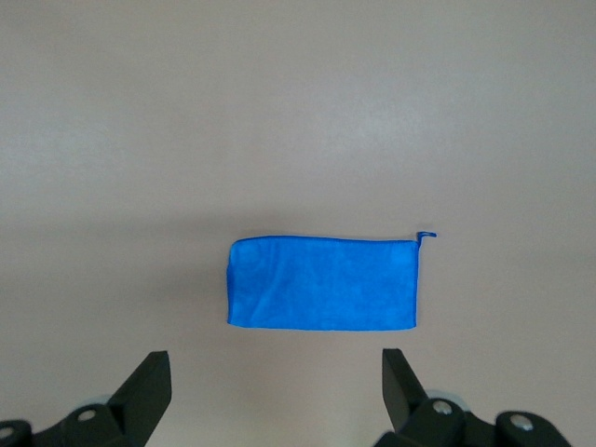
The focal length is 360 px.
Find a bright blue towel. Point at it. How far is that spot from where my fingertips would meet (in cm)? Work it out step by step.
Where the fingertips would meet: pixel (276, 356), depth: about 16.4 cm
Bright blue towel: pixel (304, 283), depth: about 56.9 cm
Ahead = object depth - fingertip depth = 56.9 - 16.4 = 40.5 cm
Right of the fingertips: about 1.8 cm
Down from the fingertips: about 3.3 cm
Distance = sqrt(ahead^2 + right^2 + down^2) = sqrt(40.5^2 + 1.8^2 + 3.3^2) = 40.7 cm
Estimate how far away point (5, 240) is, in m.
0.579
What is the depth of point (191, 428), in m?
0.625
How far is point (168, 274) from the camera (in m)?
0.576
